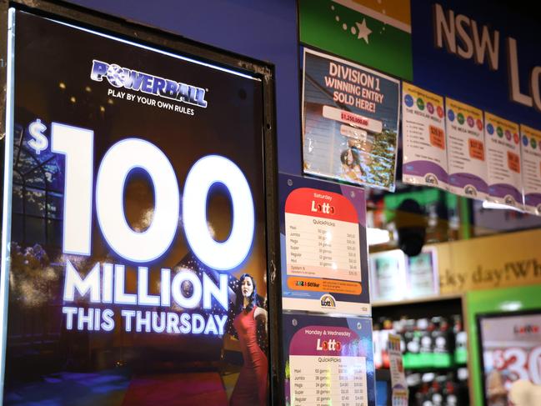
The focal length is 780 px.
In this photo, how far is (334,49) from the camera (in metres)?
2.78

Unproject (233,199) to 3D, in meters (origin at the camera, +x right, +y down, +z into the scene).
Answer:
(-0.11, -0.01, 2.29)

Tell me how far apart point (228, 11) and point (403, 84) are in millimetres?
894

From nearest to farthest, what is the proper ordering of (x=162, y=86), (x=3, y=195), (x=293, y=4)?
(x=3, y=195)
(x=162, y=86)
(x=293, y=4)

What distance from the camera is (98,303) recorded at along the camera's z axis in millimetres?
1910

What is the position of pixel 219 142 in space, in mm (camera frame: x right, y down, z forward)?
(-150, -178, 2297)

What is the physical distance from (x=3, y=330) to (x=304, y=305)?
100 cm

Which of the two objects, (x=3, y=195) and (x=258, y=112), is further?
(x=258, y=112)

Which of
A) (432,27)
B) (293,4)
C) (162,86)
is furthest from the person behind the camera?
(432,27)

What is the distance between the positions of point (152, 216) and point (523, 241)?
5.08 meters

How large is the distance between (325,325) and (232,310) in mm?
403

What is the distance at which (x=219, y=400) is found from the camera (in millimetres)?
2127

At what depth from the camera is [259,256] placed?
231cm

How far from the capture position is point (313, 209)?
2.54 metres

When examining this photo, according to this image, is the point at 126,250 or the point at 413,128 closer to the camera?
the point at 126,250

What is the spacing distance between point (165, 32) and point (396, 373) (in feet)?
6.33

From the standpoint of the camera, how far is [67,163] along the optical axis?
1921 millimetres

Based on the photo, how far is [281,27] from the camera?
2631 millimetres

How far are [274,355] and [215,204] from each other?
0.48 metres

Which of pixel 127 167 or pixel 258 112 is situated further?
pixel 258 112

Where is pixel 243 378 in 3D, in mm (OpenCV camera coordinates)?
(-76, 498, 2197)

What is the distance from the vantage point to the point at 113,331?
1.93 meters

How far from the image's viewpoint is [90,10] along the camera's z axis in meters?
2.06
